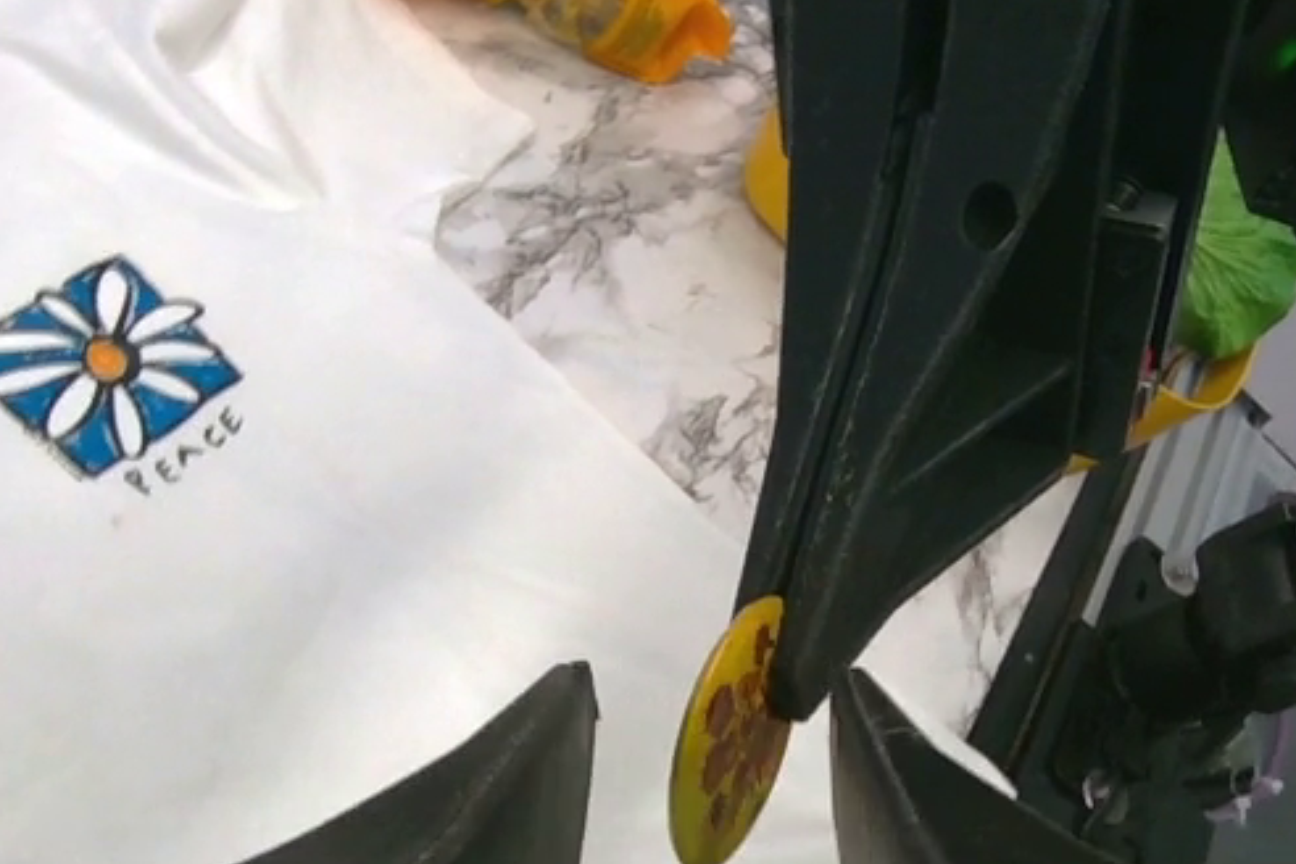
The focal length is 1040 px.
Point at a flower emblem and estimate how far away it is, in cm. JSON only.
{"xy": [104, 362], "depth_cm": 39.3}
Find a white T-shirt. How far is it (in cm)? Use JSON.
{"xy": [262, 512], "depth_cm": 39.9}
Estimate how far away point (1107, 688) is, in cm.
58.2
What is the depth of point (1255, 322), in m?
0.577
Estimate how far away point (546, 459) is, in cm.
47.1
